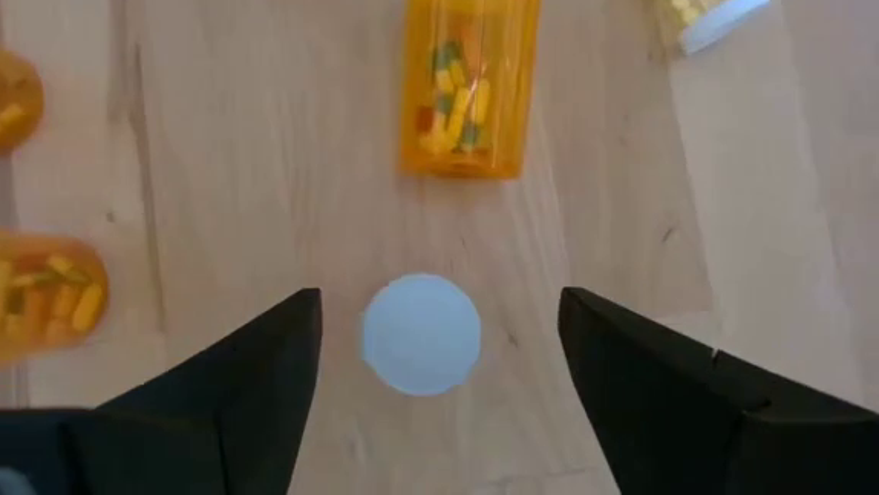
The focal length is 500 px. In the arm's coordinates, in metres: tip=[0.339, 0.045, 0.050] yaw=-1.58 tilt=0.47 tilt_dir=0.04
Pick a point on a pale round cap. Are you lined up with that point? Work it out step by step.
Pale round cap: pixel (420, 333)
Going straight down, the gripper lands at: (439, 307)
Error right in the picture ≈ -0.004 m
Error up in the picture ≈ -0.006 m
Picture right, in the arm's axes = (cos(yaw), sin(yaw)) = (cos(-1.58), sin(-1.58)) = (-0.009, -1.000)
Picture up, in the arm's axes = (-sin(yaw), cos(yaw)) = (1.000, -0.009)
Move = error right × picture right + error up × picture up = -0.004 × (-0.009, -1.000) + (-0.006) × (1.000, -0.009) = (-0.006, 0.004) m
Goal = tip + move = (0.339, 0.045) + (-0.006, 0.004) = (0.333, 0.049) m
Length of the move = √((-0.006)² + 0.004²) = 0.007 m
Lined up (within 0.02 m)? 0.007 < 0.02, so yes
